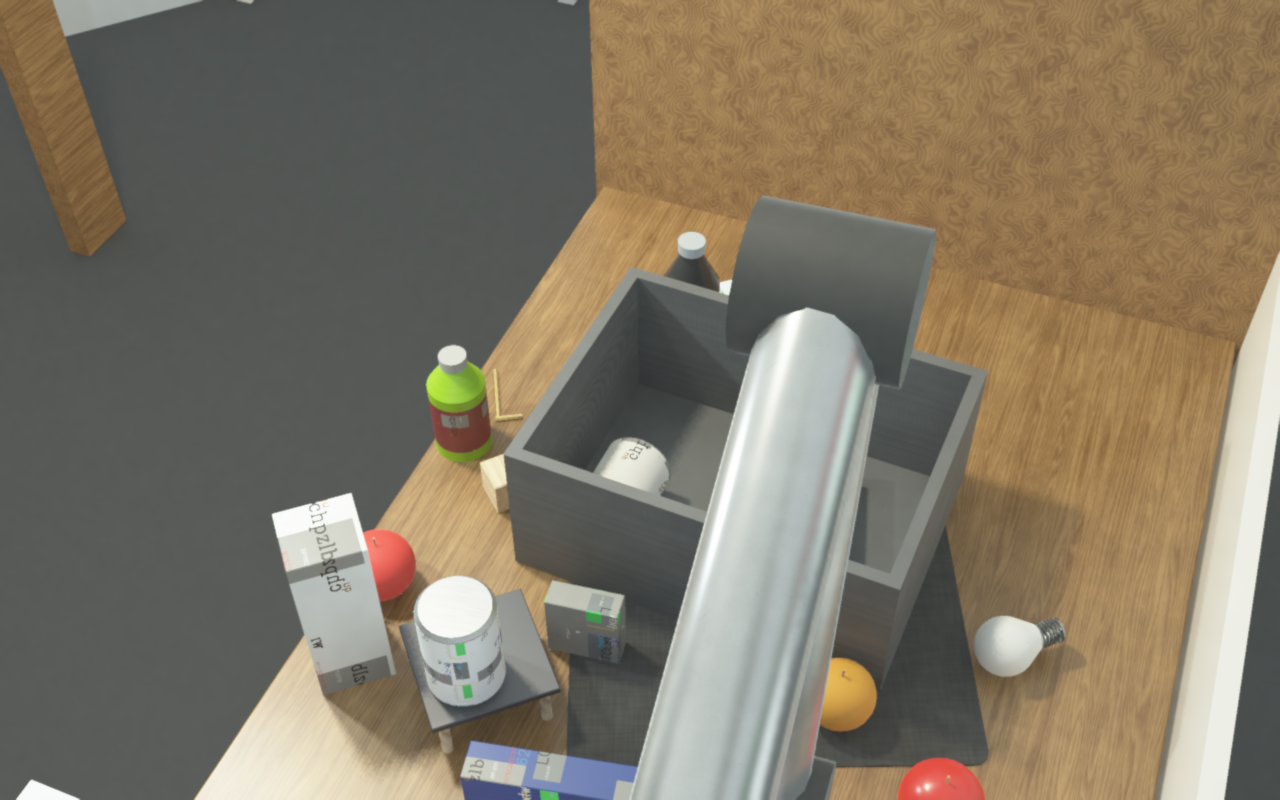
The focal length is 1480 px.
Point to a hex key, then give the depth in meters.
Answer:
[497, 401], 1.716 meters

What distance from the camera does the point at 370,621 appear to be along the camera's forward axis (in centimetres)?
139.5

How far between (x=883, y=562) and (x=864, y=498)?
0.088m

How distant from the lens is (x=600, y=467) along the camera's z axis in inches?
61.43

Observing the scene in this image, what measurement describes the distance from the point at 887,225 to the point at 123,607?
1.778 m

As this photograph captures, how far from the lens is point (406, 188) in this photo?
119.65 inches

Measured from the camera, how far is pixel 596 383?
1591 mm

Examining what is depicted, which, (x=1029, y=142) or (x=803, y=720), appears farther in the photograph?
(x=1029, y=142)

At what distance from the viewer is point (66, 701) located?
2.204 m

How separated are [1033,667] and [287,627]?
125.1cm

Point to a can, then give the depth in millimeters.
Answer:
(460, 640), 1294 millimeters

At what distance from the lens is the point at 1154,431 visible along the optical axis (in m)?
1.682

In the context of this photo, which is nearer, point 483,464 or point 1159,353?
point 483,464

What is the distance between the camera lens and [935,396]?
1.546 m

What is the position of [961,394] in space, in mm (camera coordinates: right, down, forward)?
(332, -6, 1528)

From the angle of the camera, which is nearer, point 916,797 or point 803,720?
point 803,720

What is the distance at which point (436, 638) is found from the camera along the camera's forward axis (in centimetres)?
129.5

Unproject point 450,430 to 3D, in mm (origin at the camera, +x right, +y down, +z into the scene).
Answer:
(-208, 33, 1623)

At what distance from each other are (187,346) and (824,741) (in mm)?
1710
